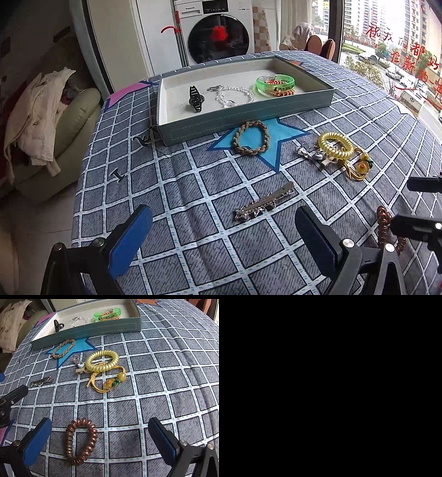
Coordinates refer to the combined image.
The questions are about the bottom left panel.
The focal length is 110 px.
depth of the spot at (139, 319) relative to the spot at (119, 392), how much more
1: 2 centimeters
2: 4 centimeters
2
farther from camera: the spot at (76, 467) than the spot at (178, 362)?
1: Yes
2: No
2
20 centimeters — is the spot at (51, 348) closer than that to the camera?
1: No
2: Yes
1
